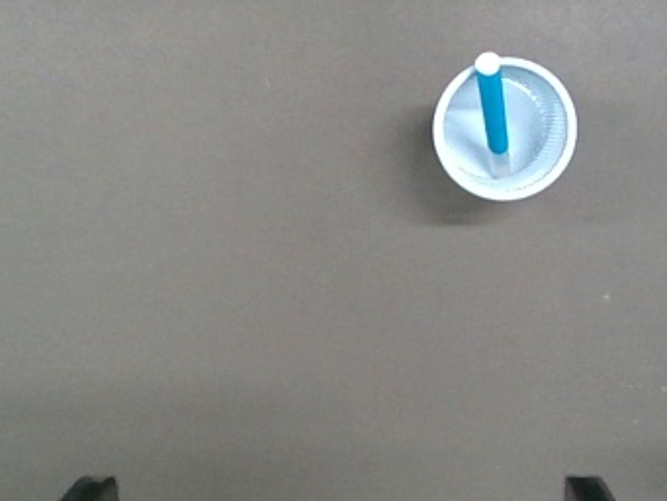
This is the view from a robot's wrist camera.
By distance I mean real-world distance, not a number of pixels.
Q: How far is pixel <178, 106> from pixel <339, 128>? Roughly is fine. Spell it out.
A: Thirteen centimetres.
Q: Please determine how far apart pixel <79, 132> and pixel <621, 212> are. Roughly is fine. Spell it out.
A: Forty-three centimetres.
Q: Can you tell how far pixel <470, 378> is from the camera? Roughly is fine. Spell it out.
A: Sixty centimetres.
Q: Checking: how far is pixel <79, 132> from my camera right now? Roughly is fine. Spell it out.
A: Sixty-one centimetres.
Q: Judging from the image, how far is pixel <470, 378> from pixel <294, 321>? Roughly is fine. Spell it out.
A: Fifteen centimetres.
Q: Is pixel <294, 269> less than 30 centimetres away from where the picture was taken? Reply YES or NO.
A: NO.
